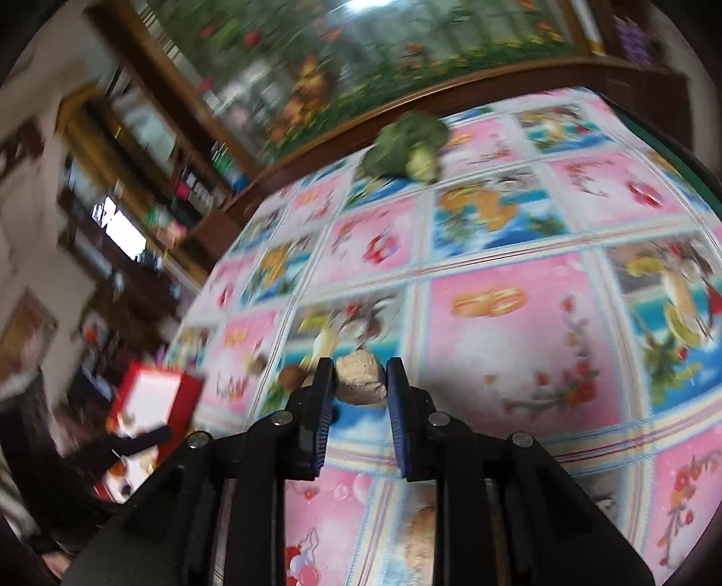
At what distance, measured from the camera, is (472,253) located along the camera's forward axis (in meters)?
0.214

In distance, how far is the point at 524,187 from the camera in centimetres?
23.0

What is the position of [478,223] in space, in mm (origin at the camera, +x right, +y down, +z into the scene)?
(111, -68, 232)

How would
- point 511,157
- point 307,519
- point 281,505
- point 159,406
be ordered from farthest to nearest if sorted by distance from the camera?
point 159,406
point 511,157
point 307,519
point 281,505

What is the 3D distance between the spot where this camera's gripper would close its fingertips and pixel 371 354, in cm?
2.1

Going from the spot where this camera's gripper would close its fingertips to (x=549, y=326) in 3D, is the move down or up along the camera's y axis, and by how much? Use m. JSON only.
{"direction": "up", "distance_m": 0.019}

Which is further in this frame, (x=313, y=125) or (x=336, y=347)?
(x=313, y=125)

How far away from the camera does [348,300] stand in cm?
25.8

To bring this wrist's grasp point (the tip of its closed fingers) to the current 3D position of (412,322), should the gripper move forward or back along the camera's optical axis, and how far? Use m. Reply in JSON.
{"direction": "forward", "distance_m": 0.075}

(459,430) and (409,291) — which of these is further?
(409,291)

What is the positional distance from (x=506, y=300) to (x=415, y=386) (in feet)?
0.278

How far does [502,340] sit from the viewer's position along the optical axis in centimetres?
15.6

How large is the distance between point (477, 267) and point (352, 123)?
1.114 metres

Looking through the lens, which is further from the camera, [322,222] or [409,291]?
[322,222]

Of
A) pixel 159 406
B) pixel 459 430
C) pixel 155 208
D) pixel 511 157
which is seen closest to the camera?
pixel 459 430

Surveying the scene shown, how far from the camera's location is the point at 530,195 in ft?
0.716

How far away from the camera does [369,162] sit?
0.364 m

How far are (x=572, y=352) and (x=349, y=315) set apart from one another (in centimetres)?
18.0

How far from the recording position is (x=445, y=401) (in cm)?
15.2

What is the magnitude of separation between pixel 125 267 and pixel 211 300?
3559 mm

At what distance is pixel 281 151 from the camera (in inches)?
49.63

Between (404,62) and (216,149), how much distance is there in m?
1.053

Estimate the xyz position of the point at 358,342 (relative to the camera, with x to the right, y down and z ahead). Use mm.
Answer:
(1, 36, 219)

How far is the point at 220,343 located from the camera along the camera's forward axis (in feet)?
1.113

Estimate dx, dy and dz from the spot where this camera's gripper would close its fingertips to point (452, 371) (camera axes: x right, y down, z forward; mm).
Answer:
(58, 10, 34)

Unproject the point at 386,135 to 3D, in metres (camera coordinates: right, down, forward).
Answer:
(0.039, -0.228, 0.341)

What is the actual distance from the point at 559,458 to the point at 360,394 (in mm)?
110
